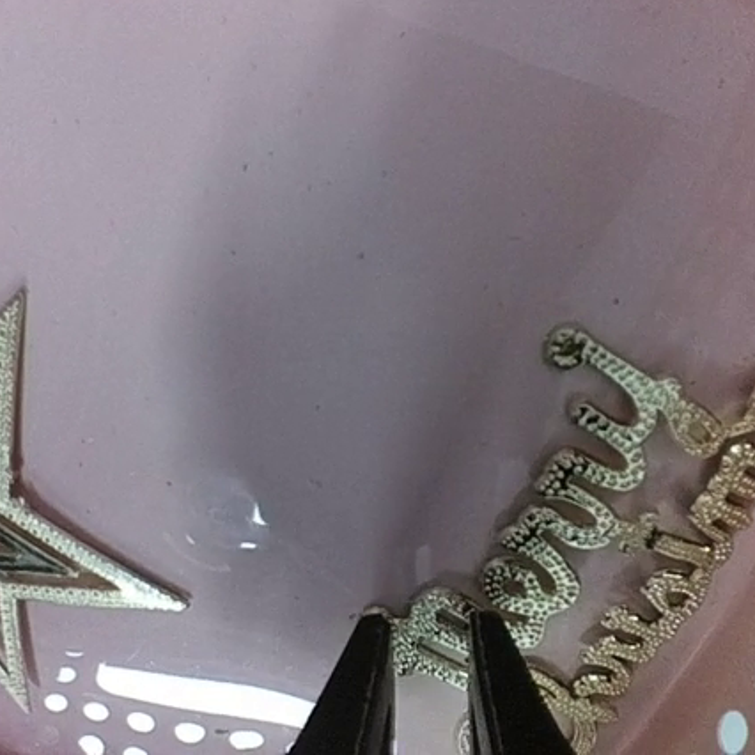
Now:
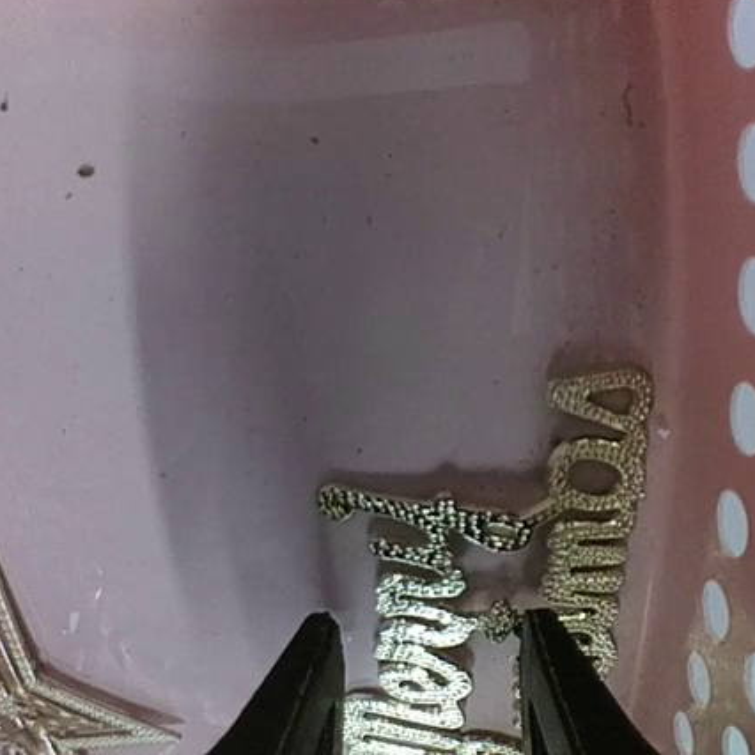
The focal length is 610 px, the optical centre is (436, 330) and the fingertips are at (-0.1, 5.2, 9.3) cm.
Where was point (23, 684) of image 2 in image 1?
out of view
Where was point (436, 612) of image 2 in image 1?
[596, 505]
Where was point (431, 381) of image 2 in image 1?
[704, 259]
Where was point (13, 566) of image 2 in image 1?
[47, 337]
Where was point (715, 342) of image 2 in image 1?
out of view
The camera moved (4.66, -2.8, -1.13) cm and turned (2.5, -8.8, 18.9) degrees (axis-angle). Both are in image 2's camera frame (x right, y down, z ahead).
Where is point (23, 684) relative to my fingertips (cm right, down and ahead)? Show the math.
Same point in image 1: out of view, so can't triangulate
Depth ≈ 10.6 cm
Right of the camera ≈ -9.9 cm
Down from the camera ≈ 8.5 cm
From the fingertips = (right, down, depth) - fingertips = (-9.9, 8.5, 10.6) - (-0.1, 5.2, 9.3) = (-9.8, 3.3, 1.3) cm
Between the fingers? no
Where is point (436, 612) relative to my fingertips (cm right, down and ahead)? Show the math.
Same point in image 1: (596, 505)
Lens distortion: large, but it has little effect on this depth
With the camera's turn undone = (596, 505) rotated by (-2.5, 8.8, -18.9) degrees = (760, 463)
Parallax in x = 760 - 436 = 324 px
Pixels from centre = 760 - 436 = 324 px
Depth = (focal length * move right - pixels from centre * move ahead) / parallax = (610 * 4.66 - 324 * (-1.13)) / 324 = (2842.6 - (-366.12)) / 324 = 3208.72 / 324 = 9.9 cm
Right of the camera ≈ 0.0 cm
Down from the camera ≈ 4.9 cm
From the fingertips = (right, down, depth) - fingertips = (0.0, 4.9, 9.9) - (-0.1, 5.2, 9.3) = (0.1, -0.3, 0.6) cm
Between the fingers? maybe
